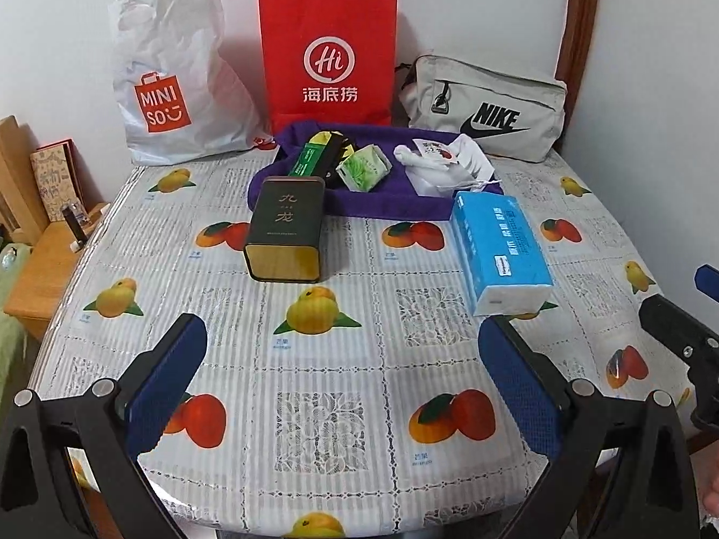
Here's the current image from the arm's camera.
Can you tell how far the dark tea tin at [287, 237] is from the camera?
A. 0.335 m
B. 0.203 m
A
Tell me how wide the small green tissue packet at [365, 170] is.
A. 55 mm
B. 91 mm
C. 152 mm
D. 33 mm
A
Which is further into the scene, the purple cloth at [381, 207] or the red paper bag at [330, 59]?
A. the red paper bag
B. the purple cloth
A
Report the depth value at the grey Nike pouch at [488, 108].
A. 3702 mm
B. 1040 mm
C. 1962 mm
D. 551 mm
D
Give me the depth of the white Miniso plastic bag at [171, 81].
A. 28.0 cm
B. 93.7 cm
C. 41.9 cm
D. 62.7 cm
C
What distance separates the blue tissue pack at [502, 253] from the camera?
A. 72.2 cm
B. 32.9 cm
B
